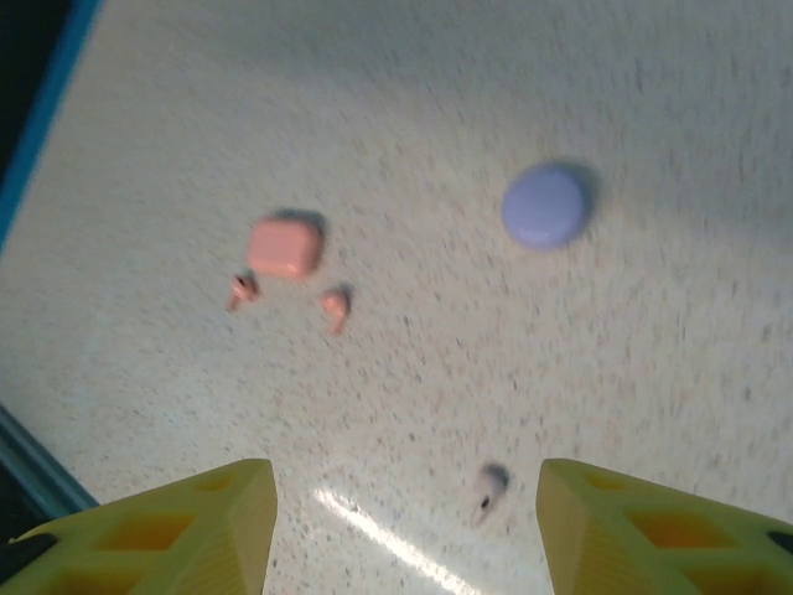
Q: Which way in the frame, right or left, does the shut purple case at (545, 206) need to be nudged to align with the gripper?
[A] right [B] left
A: [B] left
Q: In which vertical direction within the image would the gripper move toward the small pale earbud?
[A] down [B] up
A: [A] down
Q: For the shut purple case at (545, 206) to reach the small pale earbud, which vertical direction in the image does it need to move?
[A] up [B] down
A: [B] down
